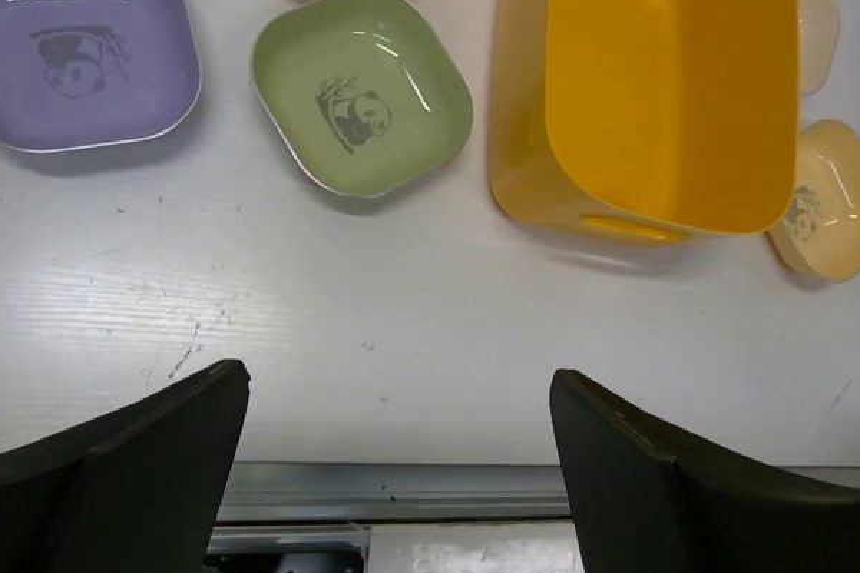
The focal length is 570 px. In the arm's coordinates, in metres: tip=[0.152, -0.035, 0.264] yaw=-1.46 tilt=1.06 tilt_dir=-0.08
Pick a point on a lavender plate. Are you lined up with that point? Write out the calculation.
Lavender plate: pixel (79, 56)
Going straight down, the gripper lands at: (294, 384)
Gap right in the image ≈ -0.149 m
Gap up in the image ≈ 0.215 m
Image right, in the arm's axes = (cos(yaw), sin(yaw)) = (cos(-1.46), sin(-1.46)) = (0.111, -0.994)
Image up, in the arm's axes = (-sin(yaw), cos(yaw)) = (0.994, 0.111)
Move = gap right · image right + gap up · image up = -0.149 · (0.111, -0.994) + 0.215 · (0.994, 0.111) = (0.197, 0.172) m
Goal = tip + move = (0.152, -0.035) + (0.197, 0.172) = (0.349, 0.137) m
Length of the move = √(0.197² + 0.172²) = 0.262 m
Lined up (within 0.02 m)? 0.262 ≥ 0.02, so no
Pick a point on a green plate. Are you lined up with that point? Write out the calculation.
Green plate: pixel (363, 90)
Going straight down, the gripper lands at: (294, 384)
Gap right in the image ≈ 0.043 m
Gap up in the image ≈ 0.223 m
Image right, in the arm's axes = (cos(yaw), sin(yaw)) = (cos(-1.46), sin(-1.46)) = (0.111, -0.994)
Image up, in the arm's axes = (-sin(yaw), cos(yaw)) = (0.994, 0.111)
Move = gap right · image right + gap up · image up = 0.043 · (0.111, -0.994) + 0.223 · (0.994, 0.111) = (0.226, -0.018) m
Goal = tip + move = (0.152, -0.035) + (0.226, -0.018) = (0.378, -0.053) m
Length of the move = √(0.226² + (-0.018)²) = 0.227 m
Lined up (within 0.02 m)? 0.227 ≥ 0.02, so no
